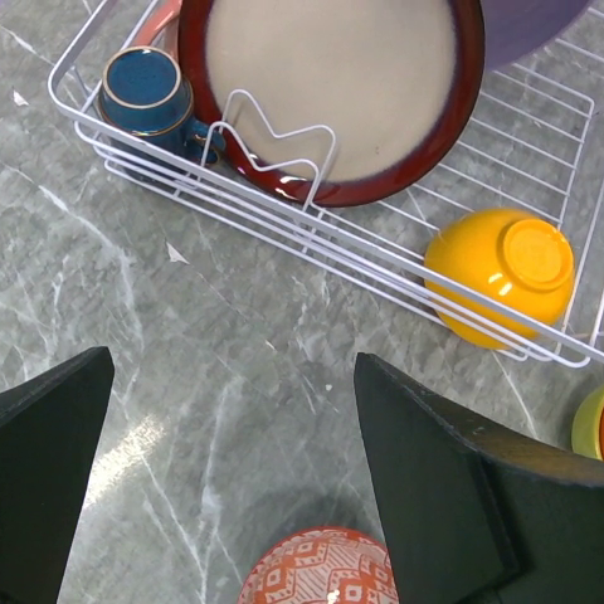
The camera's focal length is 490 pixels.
Operator: If this photo were flipped top to bottom, which half would the part of the lime bowl at x=590, y=422 appear in, left or right?
Robot: right
Operator: If someone blew on the lime bowl at x=590, y=422 from the side facing the middle of the photo, which way would it drift in the image, right or left?
Robot: right
